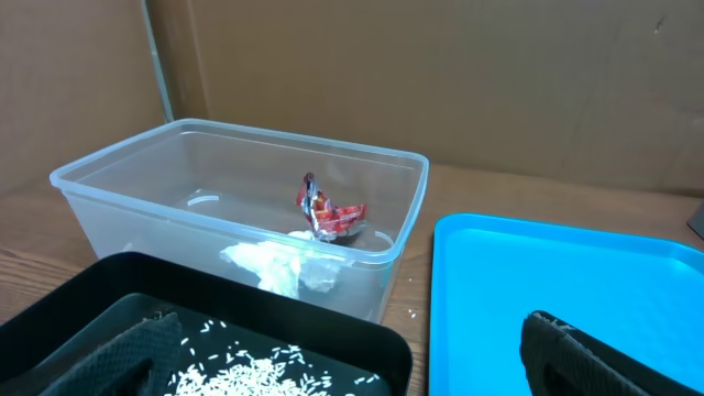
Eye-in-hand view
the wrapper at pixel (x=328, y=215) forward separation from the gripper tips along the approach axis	0.223 meters
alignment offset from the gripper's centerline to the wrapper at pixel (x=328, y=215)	Left: 0.023 meters, down: 0.089 meters
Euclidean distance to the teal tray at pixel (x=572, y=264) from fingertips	0.379 meters
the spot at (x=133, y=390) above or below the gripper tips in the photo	Below
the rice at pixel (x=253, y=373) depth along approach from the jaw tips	0.107 meters
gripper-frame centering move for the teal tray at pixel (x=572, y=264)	Right: 0.239 meters, down: 0.162 meters
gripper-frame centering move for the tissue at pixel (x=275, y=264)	Left: 0.059 meters, down: 0.093 meters
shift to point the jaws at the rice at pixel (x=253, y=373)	Left: 0.073 meters, down: 0.158 meters
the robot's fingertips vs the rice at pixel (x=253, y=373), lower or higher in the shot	Higher
